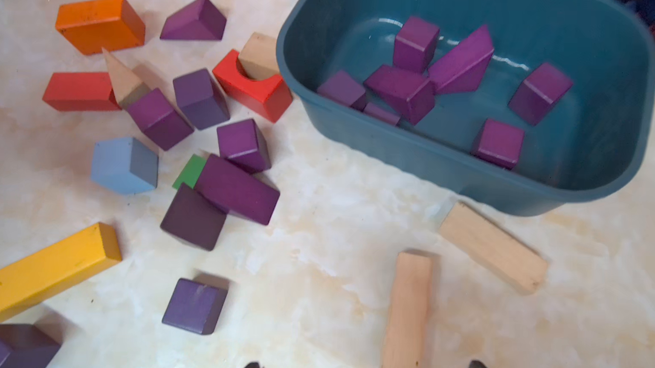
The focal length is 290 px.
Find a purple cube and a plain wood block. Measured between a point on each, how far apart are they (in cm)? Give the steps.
Purple cube: at (548, 84), depth ~ 22.8 cm
Plain wood block: at (488, 243), depth ~ 20.8 cm
Gap in the image plane ~ 12.9 cm
Depth gap = 22.8 - 20.8 = 2.0 cm
Distance = sqrt(gap in the image plane**2 + depth gap**2) = sqrt(12.9**2 + 2.0**2) = 13.1 cm
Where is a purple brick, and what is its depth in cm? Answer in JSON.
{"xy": [201, 100], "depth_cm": 23.2}
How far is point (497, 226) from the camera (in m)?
0.22
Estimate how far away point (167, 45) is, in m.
0.29
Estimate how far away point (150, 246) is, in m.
0.23
